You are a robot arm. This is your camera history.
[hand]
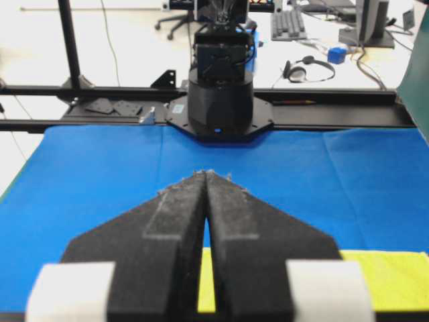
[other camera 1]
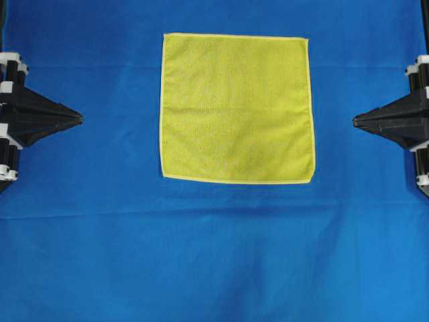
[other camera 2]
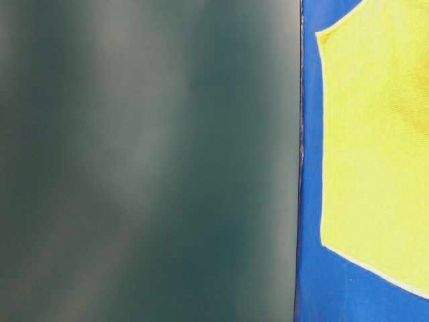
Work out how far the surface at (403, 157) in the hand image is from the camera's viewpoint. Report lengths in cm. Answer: 74.6 cm.
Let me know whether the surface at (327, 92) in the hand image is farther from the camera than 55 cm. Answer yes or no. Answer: Yes.
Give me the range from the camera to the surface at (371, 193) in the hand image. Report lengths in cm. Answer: 65.2 cm.
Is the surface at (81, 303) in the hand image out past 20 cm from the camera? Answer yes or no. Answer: No.
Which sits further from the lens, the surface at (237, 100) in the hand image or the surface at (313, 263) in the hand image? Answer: The surface at (237, 100) in the hand image.
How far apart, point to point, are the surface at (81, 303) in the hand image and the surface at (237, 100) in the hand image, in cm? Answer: 68.8 cm.
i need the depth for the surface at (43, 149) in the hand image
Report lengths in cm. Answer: 76.1 cm.
